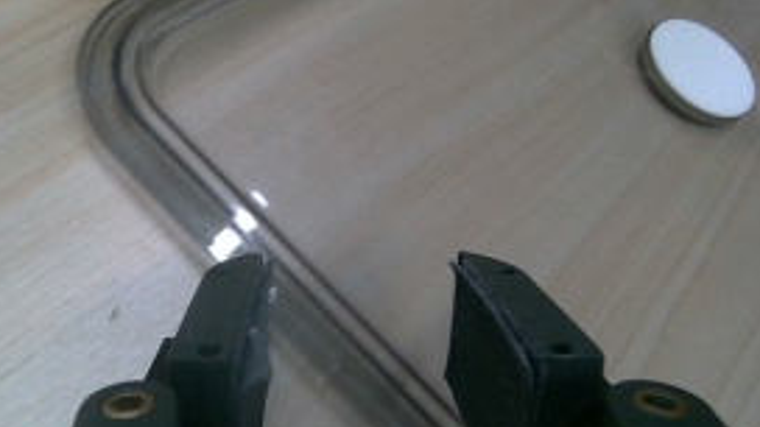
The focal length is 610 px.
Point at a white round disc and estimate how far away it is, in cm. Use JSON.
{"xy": [702, 73], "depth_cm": 17.7}
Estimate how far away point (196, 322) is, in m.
0.08
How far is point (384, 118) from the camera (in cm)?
14.4
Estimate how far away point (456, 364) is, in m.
0.10
